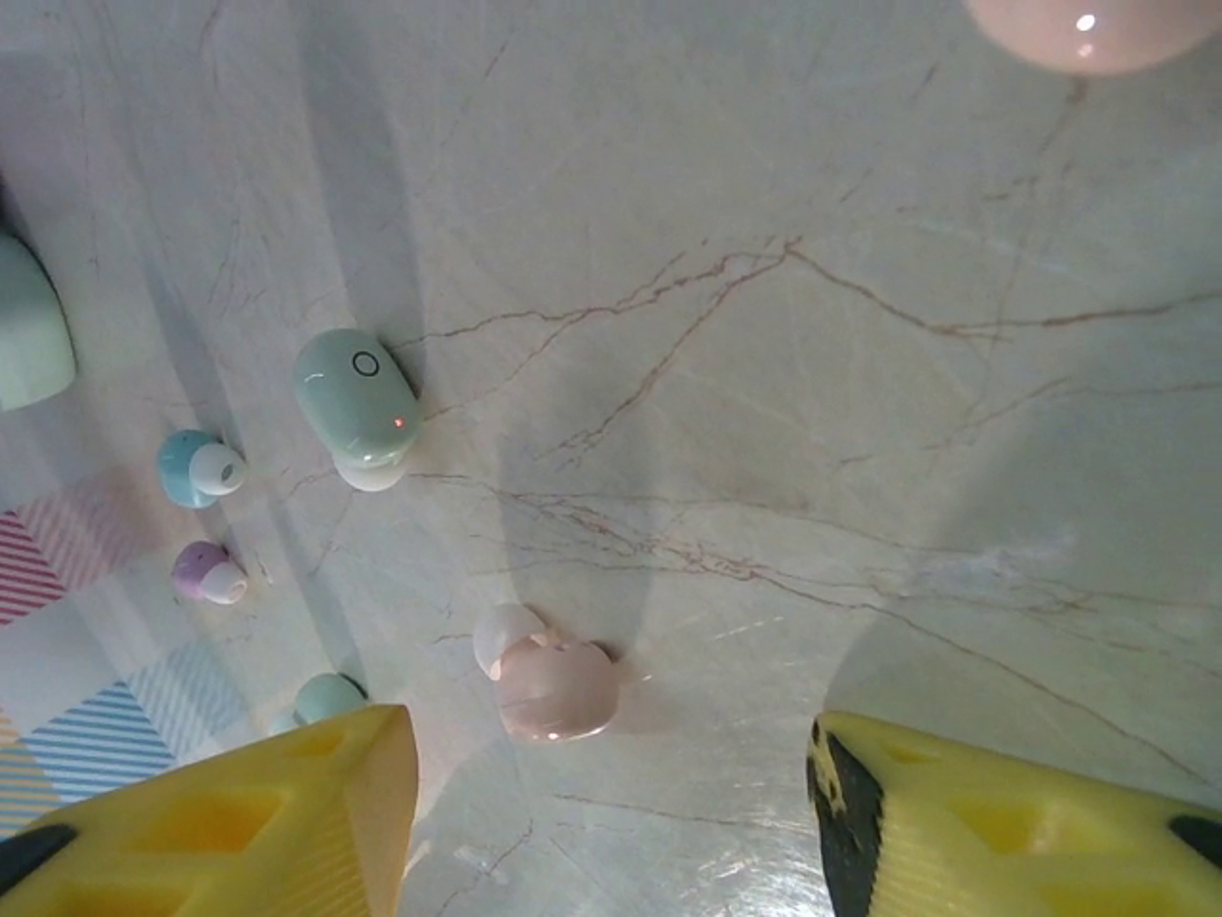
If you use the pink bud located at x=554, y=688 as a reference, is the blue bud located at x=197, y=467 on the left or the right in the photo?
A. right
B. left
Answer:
B.
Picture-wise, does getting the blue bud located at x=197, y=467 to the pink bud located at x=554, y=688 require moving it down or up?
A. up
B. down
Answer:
B.
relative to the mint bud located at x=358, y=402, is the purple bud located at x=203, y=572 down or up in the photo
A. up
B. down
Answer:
B.
